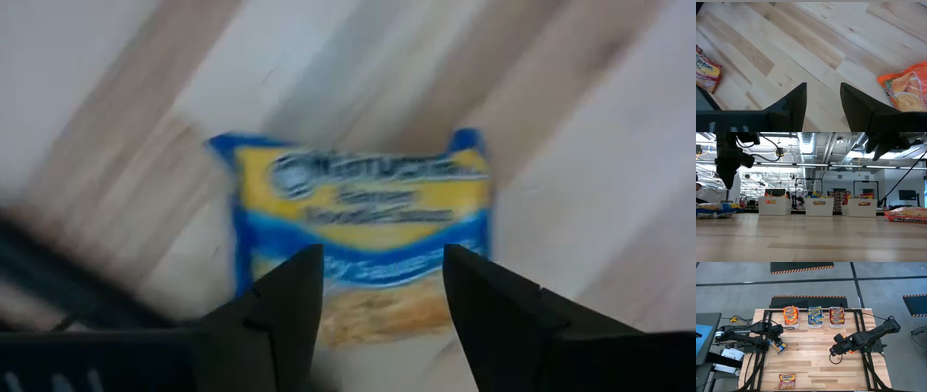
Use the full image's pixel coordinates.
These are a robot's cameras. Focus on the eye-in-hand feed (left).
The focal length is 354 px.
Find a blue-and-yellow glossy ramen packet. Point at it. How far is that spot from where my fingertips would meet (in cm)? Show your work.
Where the fingertips would meet: at (384, 261), depth ≈ 11.0 cm
Blue-and-yellow glossy ramen packet: at (359, 235), depth ≈ 16.2 cm
Ahead = object depth - fingertip depth = 16.2 - 11.0 = 5.2 cm
Right of the fingertips ≈ -0.6 cm
Down from the fingertips ≈ -0.3 cm
Straight-line distance = √(ahead² + right² + down²) = √(5.2² + (-0.6)² + (-0.3)²) = 5.2 cm
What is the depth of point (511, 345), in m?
0.070
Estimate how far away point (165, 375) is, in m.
0.036
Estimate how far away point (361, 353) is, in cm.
22.7
